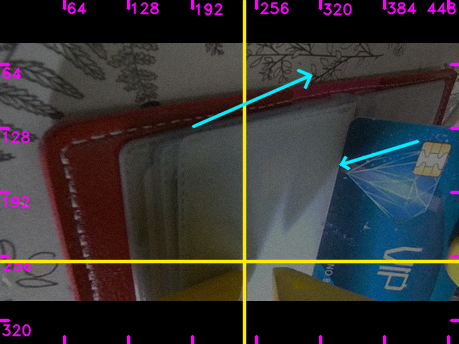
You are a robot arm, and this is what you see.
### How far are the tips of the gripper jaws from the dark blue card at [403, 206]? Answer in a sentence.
It's 0.054 metres.

